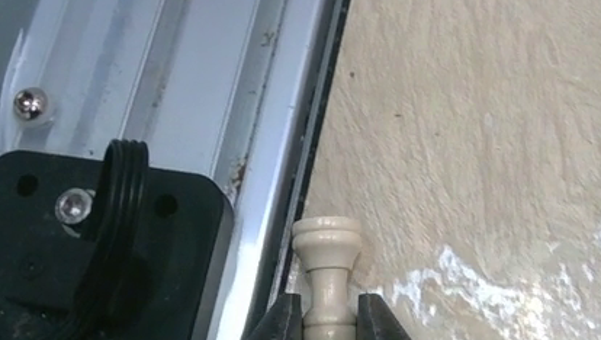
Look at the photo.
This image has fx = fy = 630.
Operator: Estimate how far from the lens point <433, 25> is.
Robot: 18.2 centimetres.
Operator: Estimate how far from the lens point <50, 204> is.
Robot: 16.6 centimetres.
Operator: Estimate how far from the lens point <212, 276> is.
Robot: 15.6 centimetres.
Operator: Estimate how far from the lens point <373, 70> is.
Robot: 18.0 centimetres.
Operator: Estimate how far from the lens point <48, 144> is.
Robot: 18.5 centimetres.
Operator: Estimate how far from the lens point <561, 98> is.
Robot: 16.5 centimetres.
